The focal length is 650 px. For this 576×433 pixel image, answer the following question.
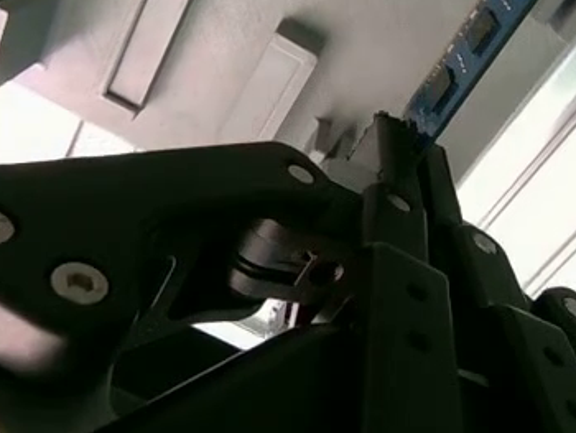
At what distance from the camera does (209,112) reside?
25.3cm

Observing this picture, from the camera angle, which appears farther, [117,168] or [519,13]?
[519,13]

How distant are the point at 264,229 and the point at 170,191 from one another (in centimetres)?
1.9

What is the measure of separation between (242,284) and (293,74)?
0.130m

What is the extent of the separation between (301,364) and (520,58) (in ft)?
0.593

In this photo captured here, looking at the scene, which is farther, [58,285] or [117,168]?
[117,168]

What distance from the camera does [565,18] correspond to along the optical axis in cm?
19.5

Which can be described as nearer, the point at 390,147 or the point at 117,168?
the point at 117,168

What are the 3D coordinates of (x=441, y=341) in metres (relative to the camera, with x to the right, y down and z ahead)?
(0.021, 0.017, 0.087)

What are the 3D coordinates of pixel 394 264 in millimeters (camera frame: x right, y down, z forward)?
(16, 7, 98)

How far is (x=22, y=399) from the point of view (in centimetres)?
7.4

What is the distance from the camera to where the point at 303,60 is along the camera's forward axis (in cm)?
22.5

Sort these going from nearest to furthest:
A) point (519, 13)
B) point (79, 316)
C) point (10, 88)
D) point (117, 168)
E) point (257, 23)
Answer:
1. point (79, 316)
2. point (117, 168)
3. point (519, 13)
4. point (257, 23)
5. point (10, 88)

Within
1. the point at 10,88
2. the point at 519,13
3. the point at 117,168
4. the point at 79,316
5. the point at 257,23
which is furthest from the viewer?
the point at 10,88

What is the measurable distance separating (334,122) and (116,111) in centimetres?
8.5

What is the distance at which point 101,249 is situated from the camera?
0.083 metres

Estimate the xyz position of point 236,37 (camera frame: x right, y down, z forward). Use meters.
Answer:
(-0.018, -0.064, 0.236)

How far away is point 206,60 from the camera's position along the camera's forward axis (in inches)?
9.54

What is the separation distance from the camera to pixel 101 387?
0.078 m

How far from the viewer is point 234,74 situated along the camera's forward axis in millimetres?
243

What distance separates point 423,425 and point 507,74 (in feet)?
0.608

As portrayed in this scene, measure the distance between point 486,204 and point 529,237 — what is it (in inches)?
0.99

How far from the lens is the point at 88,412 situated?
0.075 metres
